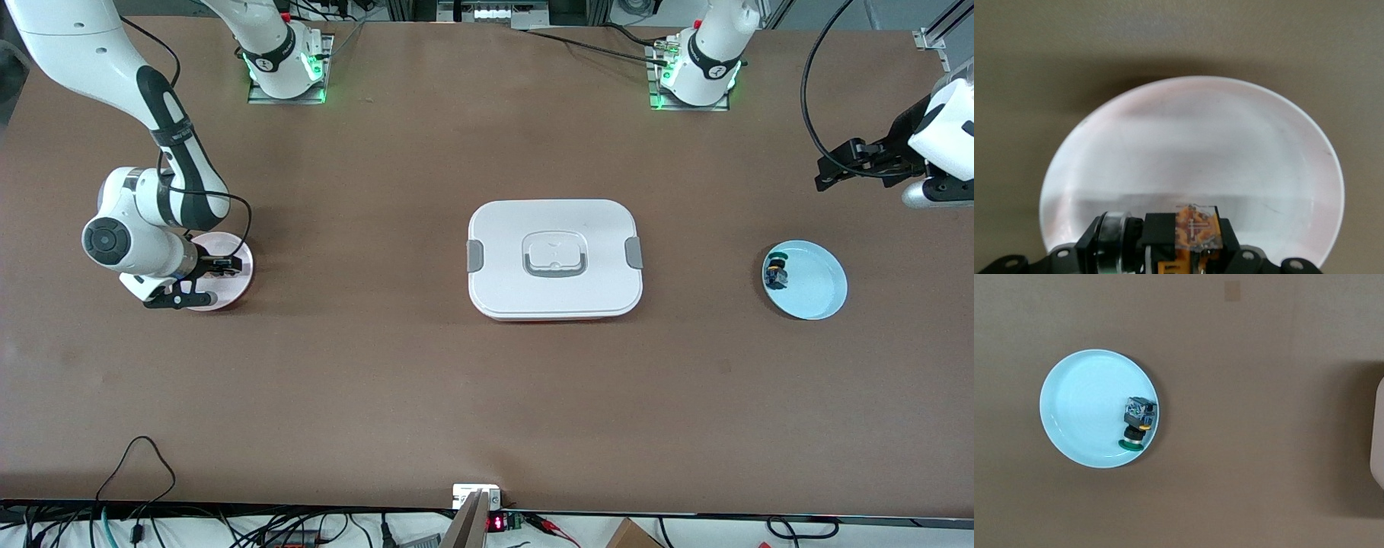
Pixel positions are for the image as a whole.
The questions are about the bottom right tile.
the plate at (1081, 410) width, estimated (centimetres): 18.8
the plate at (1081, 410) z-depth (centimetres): 58.7
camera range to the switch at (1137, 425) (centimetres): 55.3
